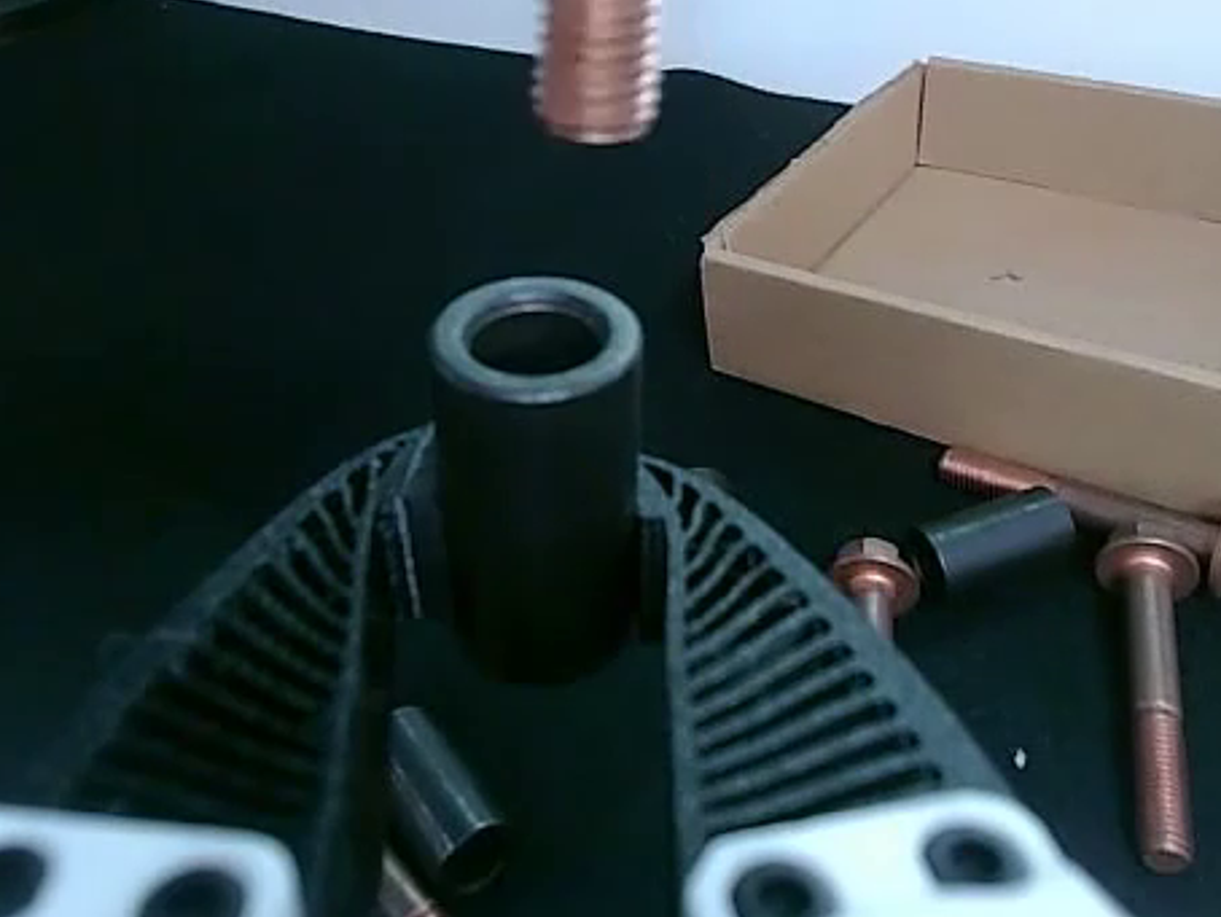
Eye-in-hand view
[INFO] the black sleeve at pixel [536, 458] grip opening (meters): 0.02
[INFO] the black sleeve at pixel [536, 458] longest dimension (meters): 0.04
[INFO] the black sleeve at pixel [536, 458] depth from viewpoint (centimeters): 10
